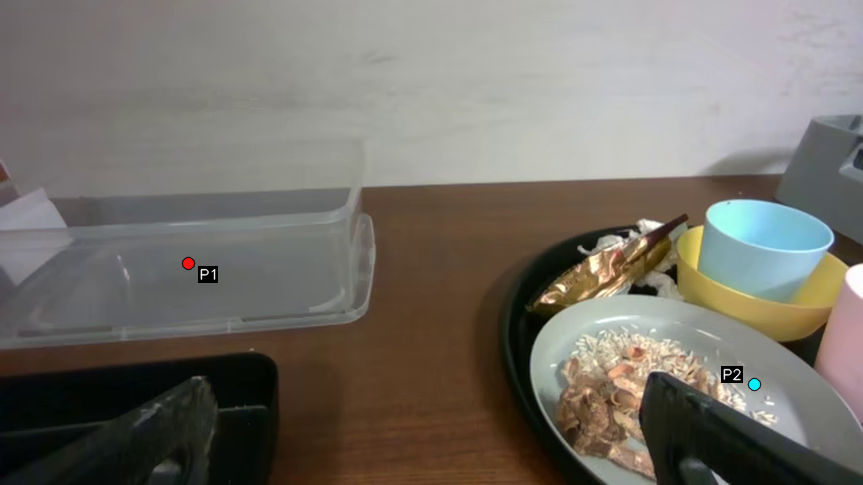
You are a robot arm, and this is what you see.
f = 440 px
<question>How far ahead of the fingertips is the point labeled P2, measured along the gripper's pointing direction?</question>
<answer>about 161mm</answer>
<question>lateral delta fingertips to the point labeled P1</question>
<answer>left: 206mm</answer>
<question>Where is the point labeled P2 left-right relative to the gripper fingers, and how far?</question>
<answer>right: 227mm</answer>
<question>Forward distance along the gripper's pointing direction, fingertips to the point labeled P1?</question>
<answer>about 252mm</answer>
